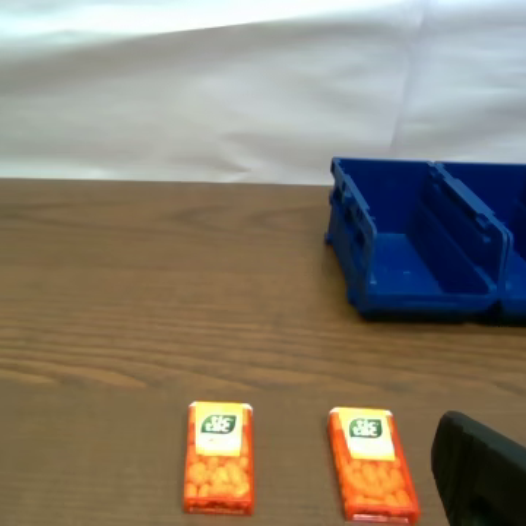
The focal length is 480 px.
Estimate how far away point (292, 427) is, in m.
0.290
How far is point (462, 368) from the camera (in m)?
0.332
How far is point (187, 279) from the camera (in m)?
0.422
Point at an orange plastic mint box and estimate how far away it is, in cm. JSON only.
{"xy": [219, 453], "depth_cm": 26.5}
